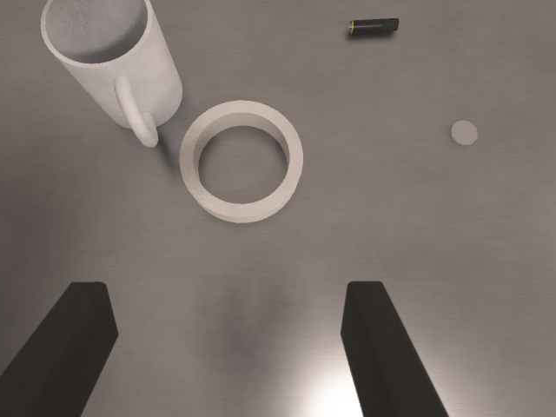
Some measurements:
Depth-wise, the battery @ (373, 25) exceeds pixel (43, 239) by 47 millimeters.
For the mug @ (107, 42) versus pixel (478, 67), the deeper object is pixel (478, 67).
Measured from the camera, the coin @ (464, 133) is 308 millimeters away.
From the look of it, pixel (501, 350) is 273 millimeters from the camera.
